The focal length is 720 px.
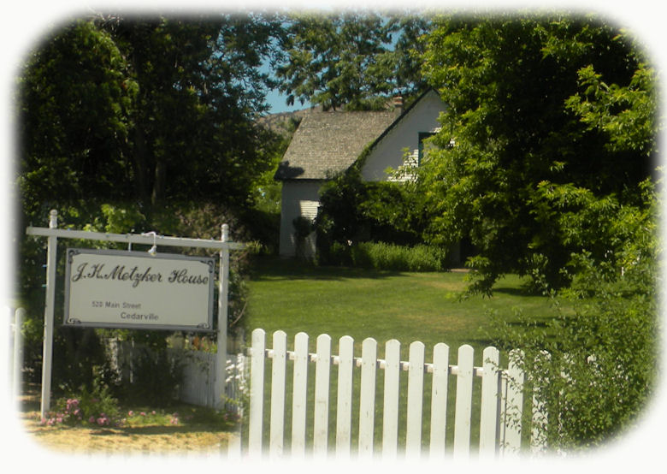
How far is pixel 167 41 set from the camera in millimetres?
15422

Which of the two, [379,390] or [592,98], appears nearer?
[379,390]

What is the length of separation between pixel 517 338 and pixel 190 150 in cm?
1388

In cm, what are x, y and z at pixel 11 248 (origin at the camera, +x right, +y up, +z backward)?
(-346, -12, -768)

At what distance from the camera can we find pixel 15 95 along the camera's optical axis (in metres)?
9.30

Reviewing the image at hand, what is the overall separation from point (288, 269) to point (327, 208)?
11.4 ft

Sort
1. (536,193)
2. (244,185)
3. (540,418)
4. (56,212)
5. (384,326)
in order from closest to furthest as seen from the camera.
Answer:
1. (540,418)
2. (56,212)
3. (536,193)
4. (384,326)
5. (244,185)

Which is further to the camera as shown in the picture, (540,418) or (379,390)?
(379,390)

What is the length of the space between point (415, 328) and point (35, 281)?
23.7 ft

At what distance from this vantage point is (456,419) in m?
5.13

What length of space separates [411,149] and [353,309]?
43.0ft

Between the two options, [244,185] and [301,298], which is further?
[244,185]

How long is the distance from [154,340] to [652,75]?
6.11 meters

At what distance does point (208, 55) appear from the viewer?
17.6 m

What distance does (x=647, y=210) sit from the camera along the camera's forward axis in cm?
817

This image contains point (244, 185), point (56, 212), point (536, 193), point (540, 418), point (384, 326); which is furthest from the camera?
point (244, 185)

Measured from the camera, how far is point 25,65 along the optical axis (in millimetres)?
9531

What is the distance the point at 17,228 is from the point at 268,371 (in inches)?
129

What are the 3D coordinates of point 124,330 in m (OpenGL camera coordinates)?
(-2.24, -1.00, -7.68)

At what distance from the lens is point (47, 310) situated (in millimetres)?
6184

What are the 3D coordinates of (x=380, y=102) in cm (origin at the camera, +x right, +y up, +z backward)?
(248, 716, -3806)

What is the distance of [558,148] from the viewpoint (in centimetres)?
1030

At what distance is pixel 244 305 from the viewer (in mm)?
7898
